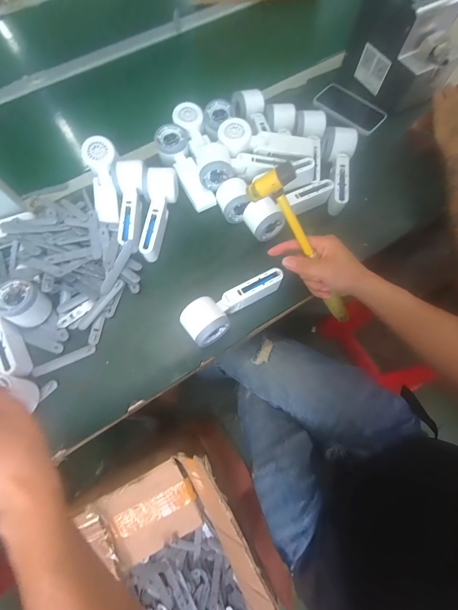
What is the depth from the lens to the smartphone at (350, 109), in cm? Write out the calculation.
Edges: (320, 91), (378, 126)
Physical size across the view ≈ 14.7 cm
Size in the image = √((378 - 320)² + (126 - 91)²) = 68 px
Focal length ≈ 280 px
Distance from the camera = focal length · physical size / size in the image = 280 · 14.7 / 68 = 60.5 cm
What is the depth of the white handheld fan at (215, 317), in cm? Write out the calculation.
Edges: (192, 340), (278, 268)
Physical size across the view ≈ 17.3 cm
Size in the image = √((278 - 192)² + (340 - 268)²) = 112 px
Distance from the camera = focal length · physical size / size in the image = 280 · 17.3 / 112 = 43.2 cm
